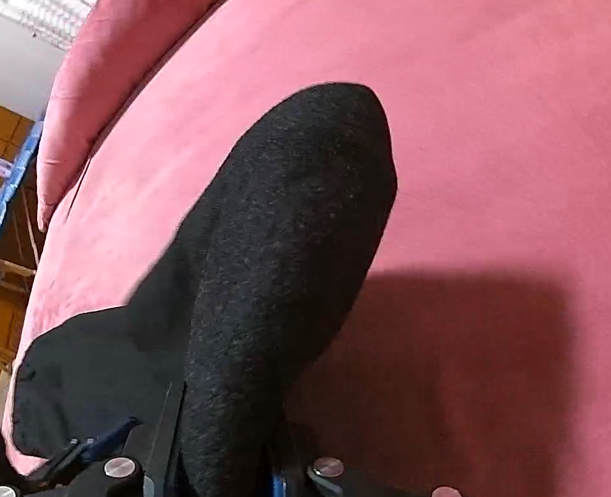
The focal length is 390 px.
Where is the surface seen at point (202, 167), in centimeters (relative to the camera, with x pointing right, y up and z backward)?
(-12.1, 9.9, -45.9)

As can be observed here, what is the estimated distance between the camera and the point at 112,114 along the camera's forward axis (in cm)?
78.1

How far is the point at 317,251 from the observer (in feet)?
0.275

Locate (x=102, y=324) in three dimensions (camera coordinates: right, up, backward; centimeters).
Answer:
(-32.4, -12.0, -56.5)

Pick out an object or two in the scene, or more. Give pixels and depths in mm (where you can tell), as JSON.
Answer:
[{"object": "bed", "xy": [518, 64], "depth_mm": 239}, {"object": "pants", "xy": [282, 236]}]

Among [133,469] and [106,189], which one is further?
[106,189]

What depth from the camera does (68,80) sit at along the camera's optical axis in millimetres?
679

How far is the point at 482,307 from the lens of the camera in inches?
8.25

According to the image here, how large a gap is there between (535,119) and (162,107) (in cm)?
60.0

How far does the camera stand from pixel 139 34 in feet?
2.048

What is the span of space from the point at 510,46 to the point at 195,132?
0.406 metres

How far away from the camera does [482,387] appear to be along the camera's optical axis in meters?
0.193

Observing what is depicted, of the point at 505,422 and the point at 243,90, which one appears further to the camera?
the point at 243,90

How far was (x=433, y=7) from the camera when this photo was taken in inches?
12.15

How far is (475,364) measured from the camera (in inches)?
7.88

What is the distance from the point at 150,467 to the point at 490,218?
222 millimetres

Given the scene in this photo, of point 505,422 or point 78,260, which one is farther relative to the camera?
point 78,260

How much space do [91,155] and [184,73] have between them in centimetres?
38.6
